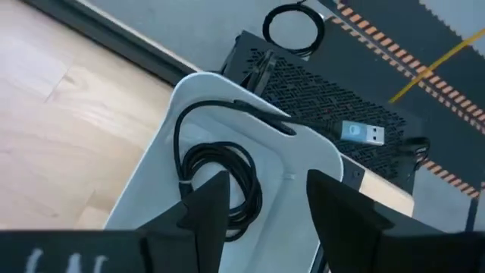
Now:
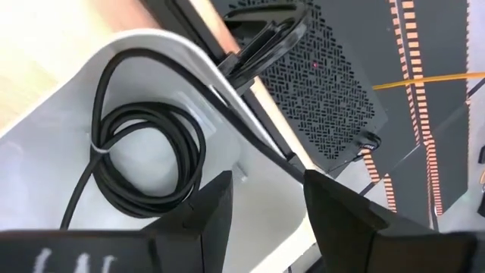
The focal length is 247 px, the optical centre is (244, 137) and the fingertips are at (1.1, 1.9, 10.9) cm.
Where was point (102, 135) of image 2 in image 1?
[184, 170]
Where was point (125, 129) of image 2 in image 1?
[198, 163]
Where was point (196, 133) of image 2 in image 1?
[245, 155]
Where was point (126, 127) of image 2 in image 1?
[198, 162]
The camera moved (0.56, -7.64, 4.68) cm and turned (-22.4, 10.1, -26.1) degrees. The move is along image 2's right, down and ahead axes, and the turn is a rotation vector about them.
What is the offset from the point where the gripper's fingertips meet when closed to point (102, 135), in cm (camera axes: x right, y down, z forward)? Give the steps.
Same point in image 1: (184, 170)
Lens distortion: small
With the camera's turn undone = (184, 170) rotated by (22.4, -10.1, 26.1) degrees = (146, 29)
Parallax in y = 29 - 135 = -106 px
Pixels from centre = 29 - 137 = -108 px
Depth = (focal length * move down - pixels from centre * move ahead) / parallax = (247 * (-7.64) - (-108) * 4.68) / (-106) = (-1887.08 - (-505.44)) / (-106) = -1381.64 / (-106) = 13.0 cm
Right of the camera = (x - centre x) * depth / focal length = (102 - 244) * 13.0 / 247 = -7.5 cm
Down from the camera = (y - centre y) * depth / focal length = (135 - 137) * 13.0 / 247 = -0.1 cm
Offset = (right, down, depth) - fingertips = (-7.5, -0.1, 13.0) - (1.1, 1.9, 10.9) = (-8.6, -2.0, 2.1) cm
Between the fingers? no
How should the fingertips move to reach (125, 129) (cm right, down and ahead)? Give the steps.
Same point in image 1: (198, 163)
Lens distortion: small
With the camera's turn undone = (198, 163) rotated by (22.4, -10.1, 26.1) degrees = (164, 30)
Parallax in y = 30 - 129 = -99 px
Pixels from centre = 30 - 137 = -107 px
Depth = (focal length * move down - pixels from centre * move ahead) / parallax = (247 * (-7.64) - (-107) * 4.68) / (-99) = (-1887.08 - (-500.76)) / (-99) = -1386.32 / (-99) = 14.0 cm
Right of the camera = (x - centre x) * depth / focal length = (125 - 244) * 14.0 / 247 = -6.7 cm
Down from the camera = (y - centre y) * depth / focal length = (129 - 137) * 14.0 / 247 = -0.5 cm
Offset = (right, down, depth) - fingertips = (-6.7, -0.5, 14.0) - (1.1, 1.9, 10.9) = (-7.8, -2.4, 3.1) cm
Between the fingers? no
